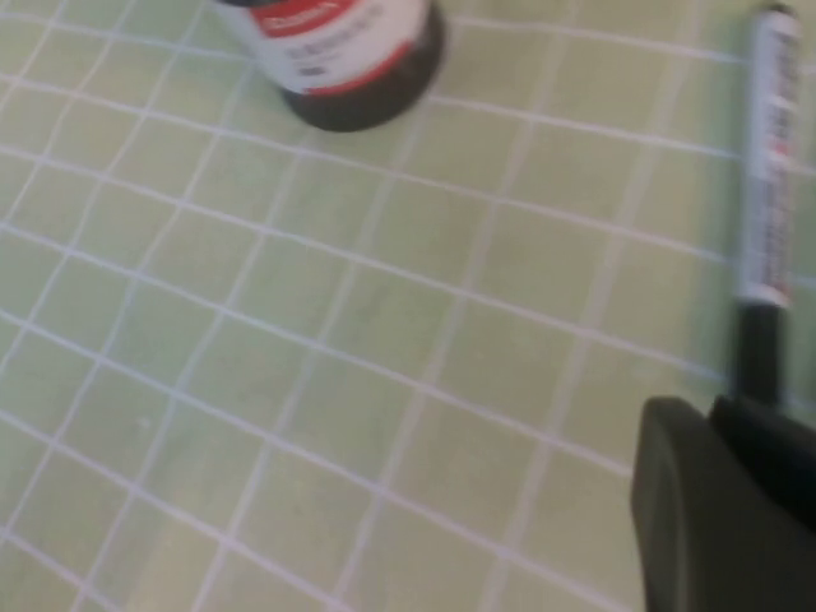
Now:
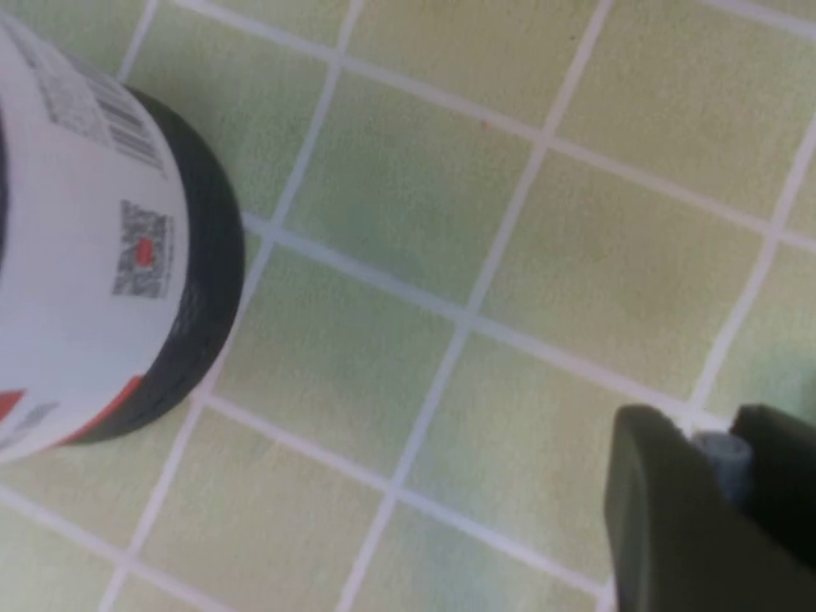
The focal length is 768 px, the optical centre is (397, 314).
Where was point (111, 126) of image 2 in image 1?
out of view
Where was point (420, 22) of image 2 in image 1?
out of view
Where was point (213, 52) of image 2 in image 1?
out of view
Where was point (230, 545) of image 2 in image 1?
[457, 166]
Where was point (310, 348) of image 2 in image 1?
[501, 71]
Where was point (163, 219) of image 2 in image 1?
out of view
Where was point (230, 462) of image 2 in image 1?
[457, 129]
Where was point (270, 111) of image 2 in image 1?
out of view
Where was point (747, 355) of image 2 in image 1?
[734, 31]
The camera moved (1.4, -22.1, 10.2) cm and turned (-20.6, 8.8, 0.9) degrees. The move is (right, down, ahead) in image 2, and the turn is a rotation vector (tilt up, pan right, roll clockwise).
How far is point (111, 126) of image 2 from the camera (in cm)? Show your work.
Match in image 1: out of view, so can't triangulate
Estimated depth ≈ 13.0 cm
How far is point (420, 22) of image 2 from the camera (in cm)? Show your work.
Match in image 1: out of view, so can't triangulate
Estimated depth ≈ 16.9 cm
